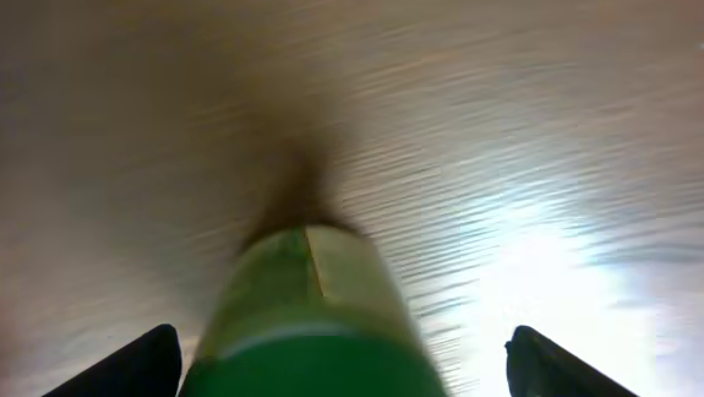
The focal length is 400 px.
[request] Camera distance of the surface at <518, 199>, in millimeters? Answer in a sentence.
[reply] The surface at <518, 199> sits about 145 mm away.
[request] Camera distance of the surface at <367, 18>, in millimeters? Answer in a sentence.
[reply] The surface at <367, 18> sits about 121 mm away.
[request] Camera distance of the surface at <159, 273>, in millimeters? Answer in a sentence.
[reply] The surface at <159, 273> sits about 138 mm away.
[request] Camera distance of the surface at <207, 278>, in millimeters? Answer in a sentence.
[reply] The surface at <207, 278> sits about 141 mm away.
